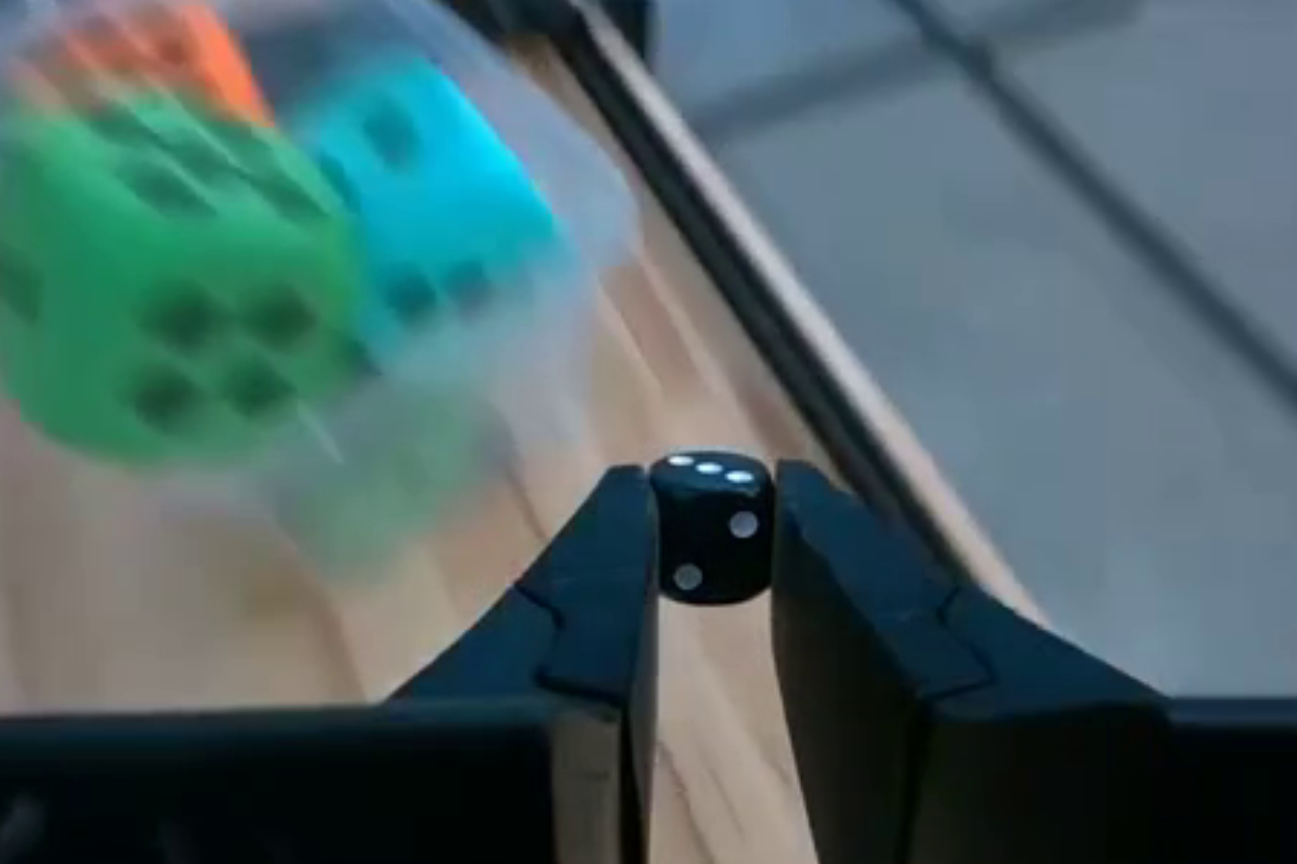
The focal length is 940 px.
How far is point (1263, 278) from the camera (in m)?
1.62
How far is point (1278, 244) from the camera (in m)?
1.67
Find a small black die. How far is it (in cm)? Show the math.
Position in the image: (712, 484)
Endpoints: (712, 452), (712, 602)
Apparent size = 602 − 452 = 150 px
Actual size ≈ 1.7 cm
Depth = focal length × actual size / apparent size = 940 × 1.7 / 150 = 10.7 cm
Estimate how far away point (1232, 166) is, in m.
1.77
